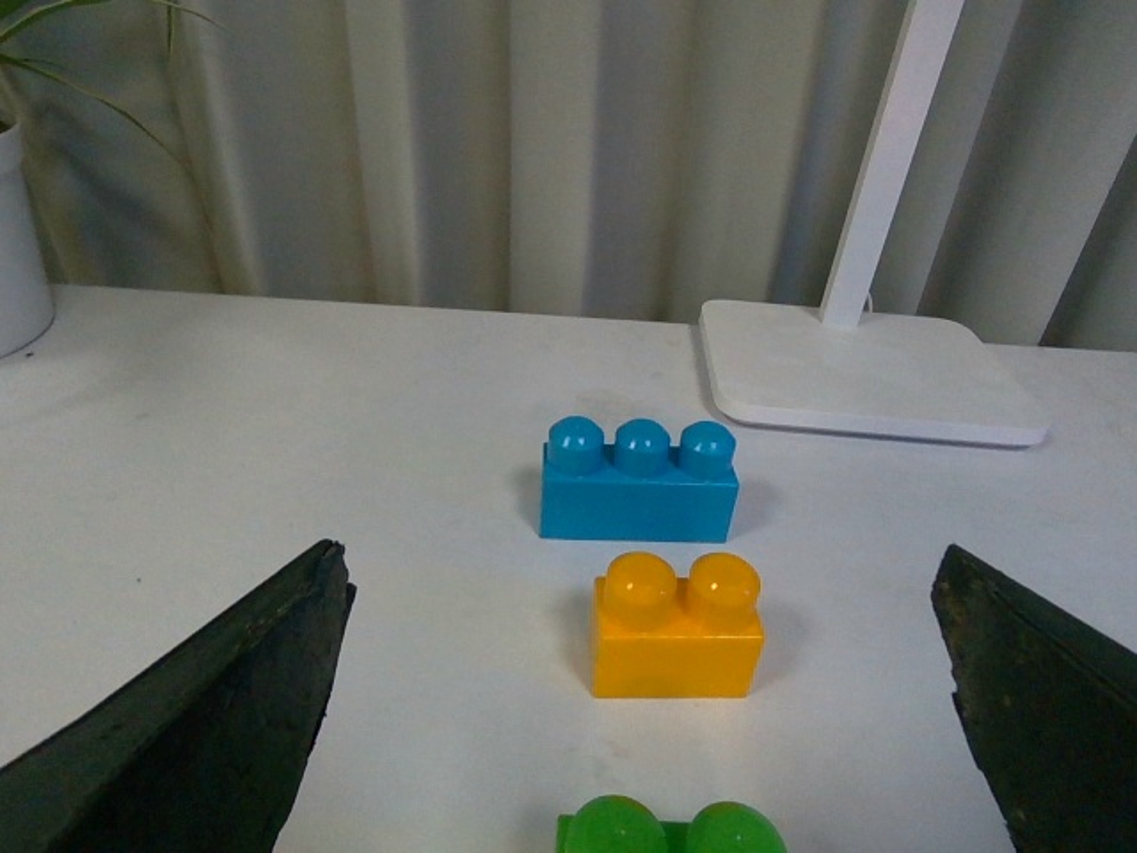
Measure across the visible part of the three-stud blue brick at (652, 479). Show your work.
Actual span ≈ 9.5 cm
Edges: (543, 477), (738, 482)
Span in the image = √((738 - 543)² + (482 - 477)²) = 195 px
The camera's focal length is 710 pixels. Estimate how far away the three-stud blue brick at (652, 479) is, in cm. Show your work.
Distance = focal length · actual span / span in the image = 710 · 9.5 / 195 = 34.6 cm
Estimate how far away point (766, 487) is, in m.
0.41
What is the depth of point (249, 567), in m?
0.33
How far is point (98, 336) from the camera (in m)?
0.52
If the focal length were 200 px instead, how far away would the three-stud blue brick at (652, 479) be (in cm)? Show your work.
Distance = focal length · actual span / span in the image = 200 · 9.5 / 195 = 9.7 cm
